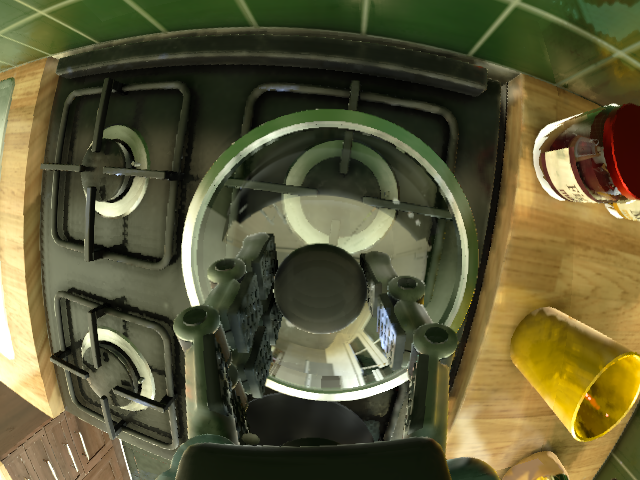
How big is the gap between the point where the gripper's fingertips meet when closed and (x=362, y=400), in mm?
268

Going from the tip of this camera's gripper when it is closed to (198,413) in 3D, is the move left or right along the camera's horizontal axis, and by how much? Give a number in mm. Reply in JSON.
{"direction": "left", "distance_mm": 28}

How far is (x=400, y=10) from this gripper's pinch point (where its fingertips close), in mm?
231

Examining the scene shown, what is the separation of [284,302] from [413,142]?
108 millimetres

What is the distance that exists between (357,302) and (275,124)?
4.18 inches

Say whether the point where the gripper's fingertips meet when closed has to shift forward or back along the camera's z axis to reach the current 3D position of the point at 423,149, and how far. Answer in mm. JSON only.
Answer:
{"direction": "forward", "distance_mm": 22}

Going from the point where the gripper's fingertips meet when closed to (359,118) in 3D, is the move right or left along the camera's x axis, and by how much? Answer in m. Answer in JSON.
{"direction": "right", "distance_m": 0.022}

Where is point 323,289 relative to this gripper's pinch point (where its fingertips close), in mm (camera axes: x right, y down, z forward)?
(1, 2, -11)

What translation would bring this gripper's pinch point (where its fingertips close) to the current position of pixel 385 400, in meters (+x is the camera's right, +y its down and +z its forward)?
(0.077, 0.171, 0.199)

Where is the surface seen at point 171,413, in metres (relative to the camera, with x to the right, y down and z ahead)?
(-0.197, 0.231, 0.355)

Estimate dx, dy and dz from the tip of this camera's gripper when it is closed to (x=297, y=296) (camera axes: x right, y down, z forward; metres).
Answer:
(-0.010, 0.005, -0.010)

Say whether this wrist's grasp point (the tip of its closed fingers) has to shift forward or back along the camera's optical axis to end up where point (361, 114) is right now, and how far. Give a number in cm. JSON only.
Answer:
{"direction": "forward", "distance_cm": 2.3}

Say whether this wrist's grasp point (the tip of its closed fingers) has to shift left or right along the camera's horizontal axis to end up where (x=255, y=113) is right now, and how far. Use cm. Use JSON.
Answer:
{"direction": "left", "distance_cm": 6.7}

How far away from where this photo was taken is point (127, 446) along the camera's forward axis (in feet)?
4.90

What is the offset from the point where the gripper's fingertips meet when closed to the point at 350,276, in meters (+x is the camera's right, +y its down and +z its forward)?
(0.013, -0.004, -0.012)

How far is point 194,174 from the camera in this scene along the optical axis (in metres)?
0.33

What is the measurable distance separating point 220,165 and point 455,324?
0.17 m

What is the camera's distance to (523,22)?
179mm

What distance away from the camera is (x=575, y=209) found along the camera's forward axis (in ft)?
0.91

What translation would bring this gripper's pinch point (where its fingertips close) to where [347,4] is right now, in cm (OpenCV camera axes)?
(2.3, -21.7, 7.6)
